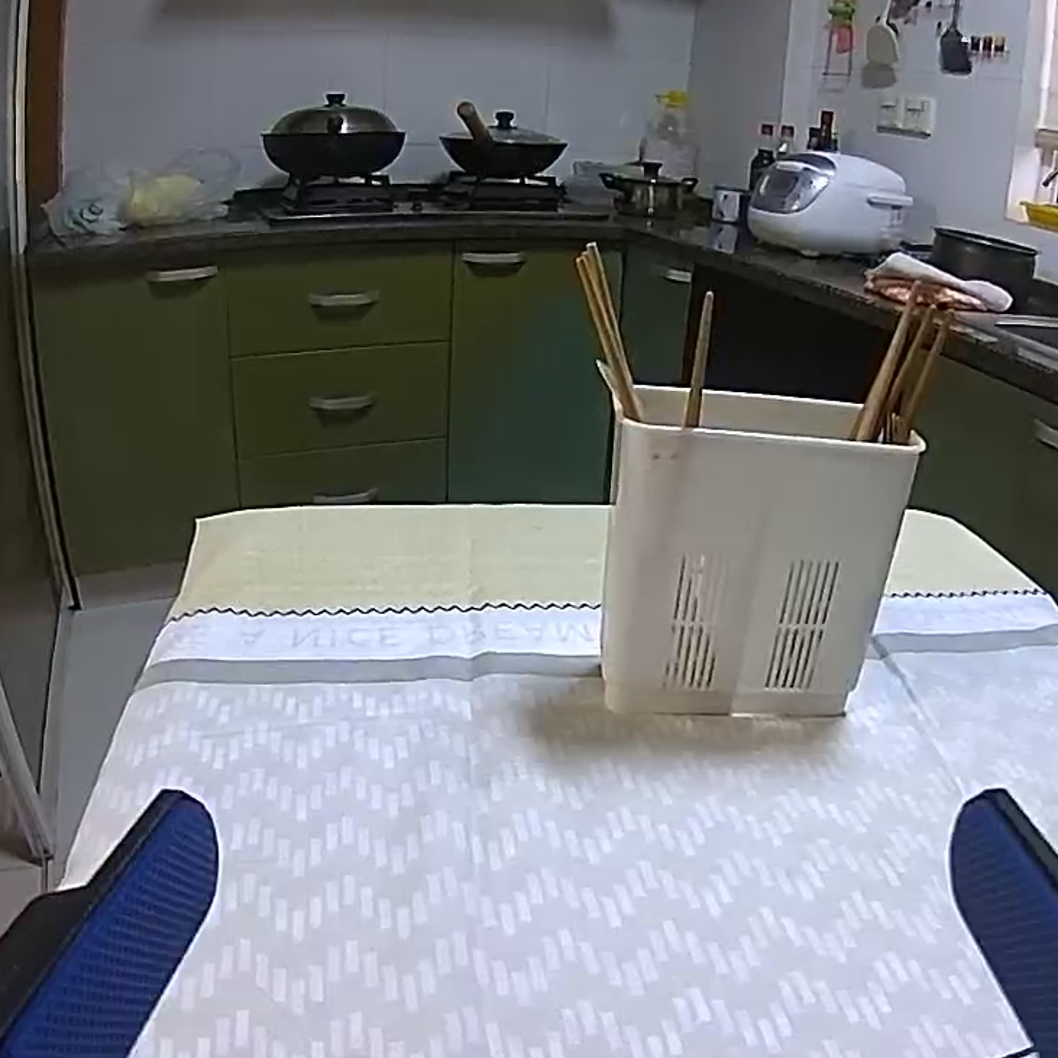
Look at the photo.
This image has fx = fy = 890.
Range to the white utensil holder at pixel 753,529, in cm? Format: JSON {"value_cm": 40.8}
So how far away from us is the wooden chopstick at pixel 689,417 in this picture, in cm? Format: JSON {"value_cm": 39.8}
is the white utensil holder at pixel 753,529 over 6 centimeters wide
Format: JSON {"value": true}
